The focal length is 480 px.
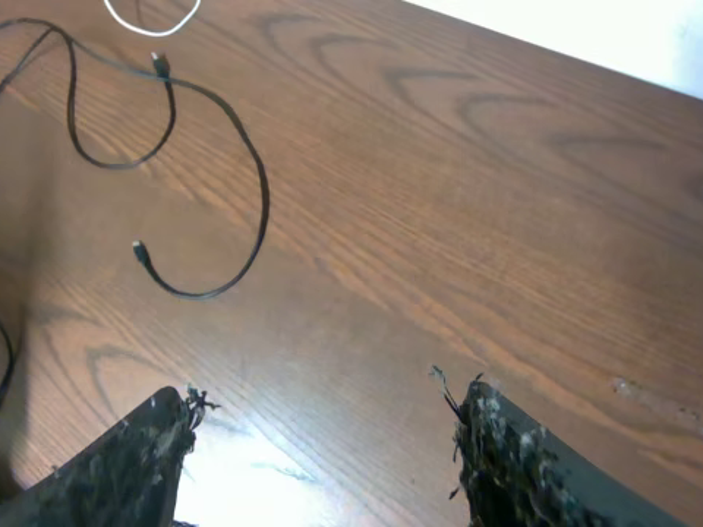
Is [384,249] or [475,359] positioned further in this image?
[384,249]

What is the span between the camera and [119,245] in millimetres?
558

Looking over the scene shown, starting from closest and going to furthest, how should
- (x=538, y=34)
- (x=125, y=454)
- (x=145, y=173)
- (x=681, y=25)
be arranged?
(x=125, y=454), (x=681, y=25), (x=538, y=34), (x=145, y=173)

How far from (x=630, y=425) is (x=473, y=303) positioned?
6.68 inches

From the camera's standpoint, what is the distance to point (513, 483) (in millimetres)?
70

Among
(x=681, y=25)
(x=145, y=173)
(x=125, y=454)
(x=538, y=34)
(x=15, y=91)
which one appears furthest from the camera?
(x=15, y=91)

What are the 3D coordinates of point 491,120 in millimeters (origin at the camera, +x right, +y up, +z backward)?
(154, 158, -537)

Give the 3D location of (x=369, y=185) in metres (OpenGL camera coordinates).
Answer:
(0.019, 0.088, -0.536)

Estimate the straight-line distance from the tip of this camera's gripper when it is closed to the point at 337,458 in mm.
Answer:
400

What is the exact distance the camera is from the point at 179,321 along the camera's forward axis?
522mm

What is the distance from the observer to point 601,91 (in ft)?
1.74

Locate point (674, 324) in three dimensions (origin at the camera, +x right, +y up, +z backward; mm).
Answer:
(296, -56, -458)

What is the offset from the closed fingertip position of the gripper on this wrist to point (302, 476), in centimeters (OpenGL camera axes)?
(-4.1, -17.4, -36.8)

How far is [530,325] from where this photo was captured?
0.47m

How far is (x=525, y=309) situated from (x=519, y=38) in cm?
31.7

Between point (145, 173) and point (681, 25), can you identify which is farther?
point (145, 173)

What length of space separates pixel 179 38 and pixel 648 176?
59.4 cm

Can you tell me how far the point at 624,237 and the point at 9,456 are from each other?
0.70 metres

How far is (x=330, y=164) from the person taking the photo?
54.9 centimetres

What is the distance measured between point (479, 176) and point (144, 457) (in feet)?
1.64

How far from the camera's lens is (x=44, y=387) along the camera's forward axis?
52.3cm

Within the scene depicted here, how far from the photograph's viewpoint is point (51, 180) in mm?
599

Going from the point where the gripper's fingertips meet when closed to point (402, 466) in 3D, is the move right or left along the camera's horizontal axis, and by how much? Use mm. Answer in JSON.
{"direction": "right", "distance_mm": 54}

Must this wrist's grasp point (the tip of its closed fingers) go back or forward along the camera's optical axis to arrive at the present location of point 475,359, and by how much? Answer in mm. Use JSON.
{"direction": "forward", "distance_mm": 377}

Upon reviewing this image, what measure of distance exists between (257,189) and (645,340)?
1.392ft

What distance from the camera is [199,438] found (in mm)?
485

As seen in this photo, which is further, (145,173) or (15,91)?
(15,91)
